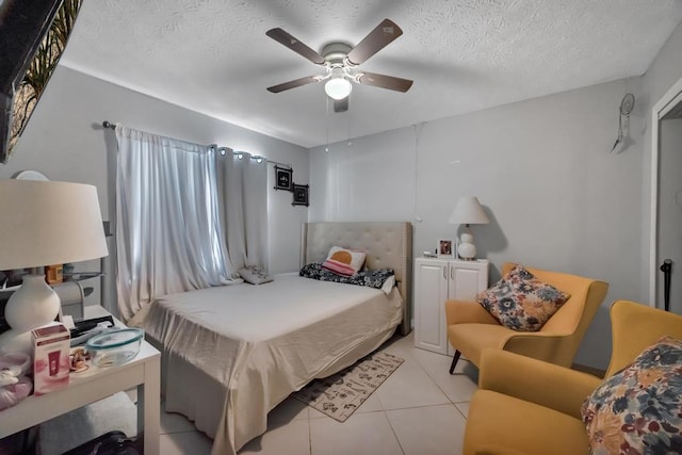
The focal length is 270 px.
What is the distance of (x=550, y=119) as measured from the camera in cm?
242

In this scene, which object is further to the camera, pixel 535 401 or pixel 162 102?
pixel 162 102

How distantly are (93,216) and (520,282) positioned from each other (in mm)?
2639

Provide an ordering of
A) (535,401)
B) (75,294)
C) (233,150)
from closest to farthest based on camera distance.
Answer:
(535,401), (75,294), (233,150)

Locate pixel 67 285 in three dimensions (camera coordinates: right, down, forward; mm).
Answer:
(-1654, 348, 1625)

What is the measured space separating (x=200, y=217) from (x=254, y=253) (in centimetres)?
74

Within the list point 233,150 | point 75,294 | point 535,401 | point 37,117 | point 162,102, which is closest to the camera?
point 535,401

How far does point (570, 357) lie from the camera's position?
1.69 meters

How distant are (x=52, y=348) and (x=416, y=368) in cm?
234

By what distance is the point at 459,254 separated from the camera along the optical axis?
2668 mm

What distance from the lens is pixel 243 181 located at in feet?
10.4

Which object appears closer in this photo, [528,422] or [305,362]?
[528,422]

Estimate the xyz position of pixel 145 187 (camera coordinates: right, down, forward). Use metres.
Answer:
(-1.76, -0.37, 2.42)

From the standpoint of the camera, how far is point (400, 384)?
2.12 metres

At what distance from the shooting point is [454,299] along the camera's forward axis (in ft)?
8.09

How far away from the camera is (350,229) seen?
3547mm

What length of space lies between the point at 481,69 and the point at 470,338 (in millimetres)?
2008

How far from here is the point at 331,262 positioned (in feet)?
10.8

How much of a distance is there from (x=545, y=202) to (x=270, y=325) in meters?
2.57

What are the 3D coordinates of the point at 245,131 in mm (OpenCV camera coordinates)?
(-1171, -1177, 3297)

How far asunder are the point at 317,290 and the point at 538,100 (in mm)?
2731

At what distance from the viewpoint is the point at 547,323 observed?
1924 millimetres

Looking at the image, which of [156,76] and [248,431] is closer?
[248,431]
